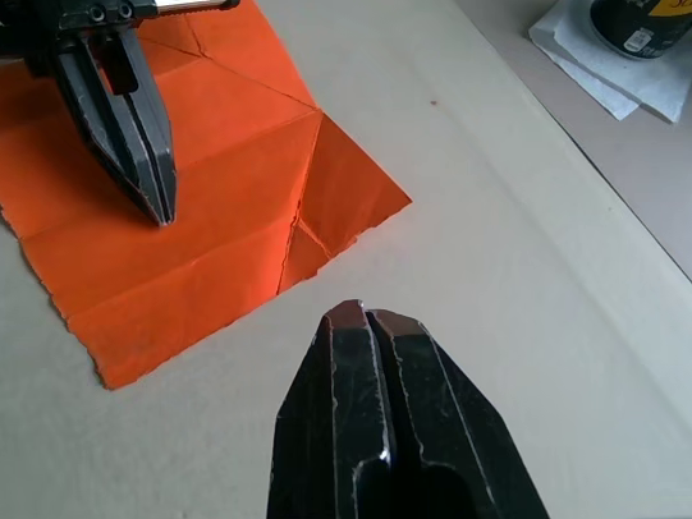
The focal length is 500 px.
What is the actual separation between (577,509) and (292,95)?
225mm

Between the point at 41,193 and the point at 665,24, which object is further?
the point at 665,24

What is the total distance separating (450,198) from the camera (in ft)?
0.815

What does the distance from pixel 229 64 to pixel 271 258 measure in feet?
0.341

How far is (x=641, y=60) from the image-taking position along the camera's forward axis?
315 millimetres

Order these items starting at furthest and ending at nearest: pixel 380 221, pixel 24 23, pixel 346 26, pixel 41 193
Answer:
pixel 346 26 → pixel 380 221 → pixel 41 193 → pixel 24 23

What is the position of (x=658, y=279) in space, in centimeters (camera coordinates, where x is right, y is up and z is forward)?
(15.9, -1.0, 25.7)

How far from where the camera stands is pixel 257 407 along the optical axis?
0.188 metres

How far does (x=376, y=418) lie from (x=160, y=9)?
175 mm

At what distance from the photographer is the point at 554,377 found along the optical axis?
0.225 metres

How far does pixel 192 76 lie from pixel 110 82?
2.11 inches

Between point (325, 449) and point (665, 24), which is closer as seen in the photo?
point (325, 449)

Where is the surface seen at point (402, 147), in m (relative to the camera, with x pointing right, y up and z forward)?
(0.028, 0.056, 0.253)

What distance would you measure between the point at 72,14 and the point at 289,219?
4.34 inches

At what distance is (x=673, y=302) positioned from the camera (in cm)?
25.4

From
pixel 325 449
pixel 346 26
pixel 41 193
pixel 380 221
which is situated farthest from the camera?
pixel 346 26

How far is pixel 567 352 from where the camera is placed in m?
0.231

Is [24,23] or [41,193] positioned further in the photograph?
[41,193]

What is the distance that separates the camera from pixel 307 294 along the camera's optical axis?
211mm

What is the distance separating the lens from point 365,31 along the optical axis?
0.278 meters

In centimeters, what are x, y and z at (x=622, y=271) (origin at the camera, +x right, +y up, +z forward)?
(14.0, -0.6, 25.4)

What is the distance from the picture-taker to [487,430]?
66 mm

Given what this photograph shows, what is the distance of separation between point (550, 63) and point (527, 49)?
0.016 m
